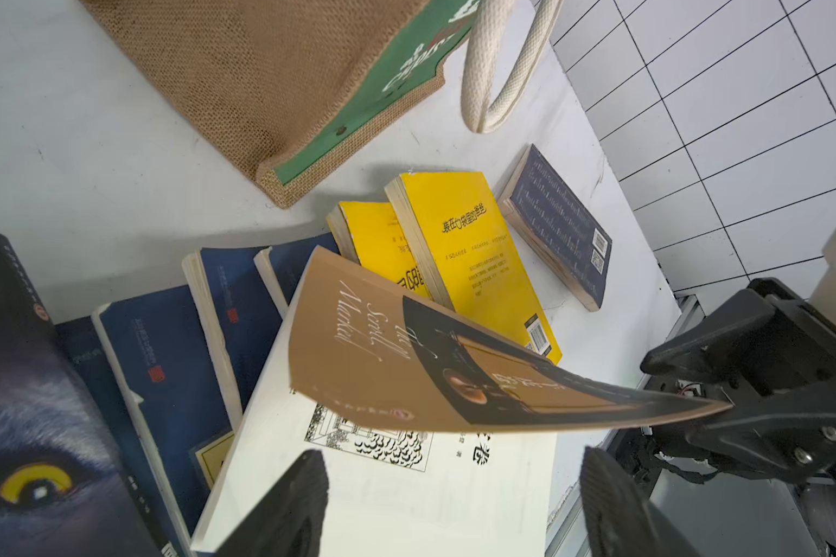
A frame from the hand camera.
[request] I want to touch the canvas bag seen at (292, 36). How should I move, in my own frame in centimeters? Just the number. Count right and up and forward as positive.
[reply] [-7.3, 9.8, 13.6]
[request] Do you know how far the fingertips are from the yellow book seen at (447, 212) in centimeters? Just the number.
[reply] 25.0
